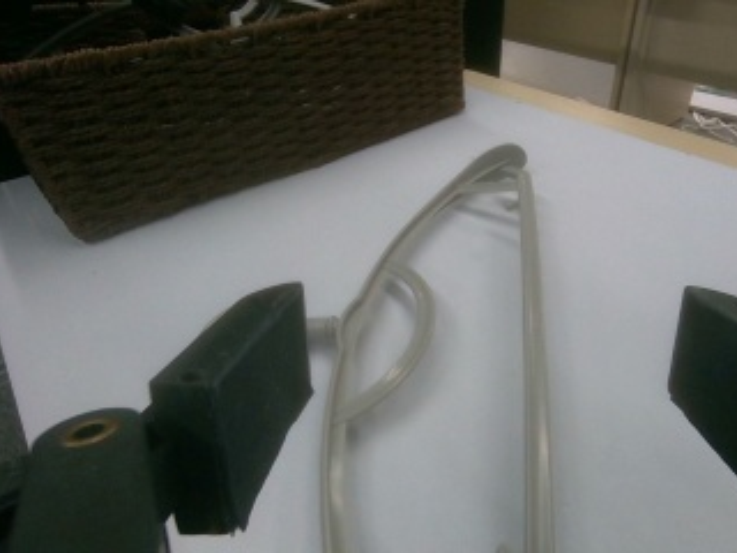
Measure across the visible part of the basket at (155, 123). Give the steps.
True size: about 34.9 cm
Edge pixels: (5, 126), (445, 115)
Apparent size = sqrt((445 - 5)^2 + (126 - 115)^2) = 440 px
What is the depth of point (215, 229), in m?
0.367
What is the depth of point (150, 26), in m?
0.528
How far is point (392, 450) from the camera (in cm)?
22.4
